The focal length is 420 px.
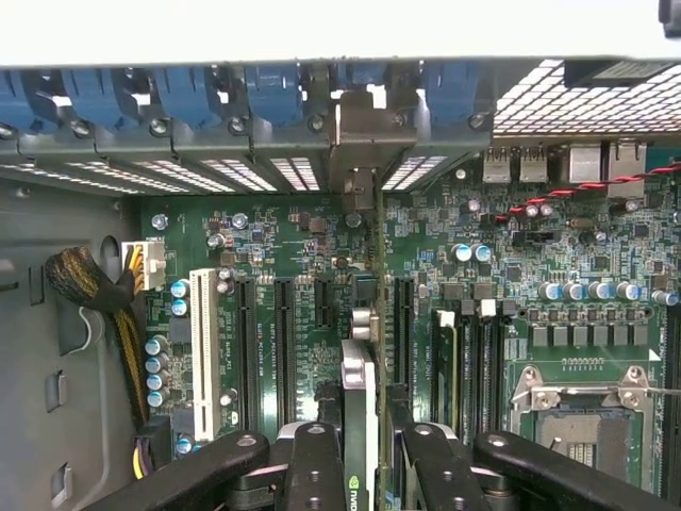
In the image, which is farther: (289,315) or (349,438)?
(289,315)

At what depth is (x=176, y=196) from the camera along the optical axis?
216 mm

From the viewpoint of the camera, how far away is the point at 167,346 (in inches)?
8.58

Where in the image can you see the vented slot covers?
(297, 176)

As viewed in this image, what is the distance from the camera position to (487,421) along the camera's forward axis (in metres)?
0.220

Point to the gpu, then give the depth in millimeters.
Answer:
(361, 422), 131 millimeters

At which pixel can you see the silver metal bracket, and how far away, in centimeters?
(363, 138), 10.6 centimeters

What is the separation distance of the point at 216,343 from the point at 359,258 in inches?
3.37

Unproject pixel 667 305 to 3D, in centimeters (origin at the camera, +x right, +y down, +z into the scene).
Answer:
(17.0, 2.3, 21.5)

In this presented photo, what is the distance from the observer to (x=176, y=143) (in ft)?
0.354

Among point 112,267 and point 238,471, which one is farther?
point 112,267

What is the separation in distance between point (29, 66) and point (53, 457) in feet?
0.510

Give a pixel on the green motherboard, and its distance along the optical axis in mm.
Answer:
(499,266), 217 mm

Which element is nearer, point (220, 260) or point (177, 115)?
point (177, 115)

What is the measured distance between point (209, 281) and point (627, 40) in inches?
7.27

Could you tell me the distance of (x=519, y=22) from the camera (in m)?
0.066

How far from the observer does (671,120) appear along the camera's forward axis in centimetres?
15.9

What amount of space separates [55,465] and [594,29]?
8.44 inches

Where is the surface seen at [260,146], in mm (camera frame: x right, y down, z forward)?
(-20, -29, 108)

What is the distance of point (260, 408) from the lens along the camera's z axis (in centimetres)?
22.1

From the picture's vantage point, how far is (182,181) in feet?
0.545
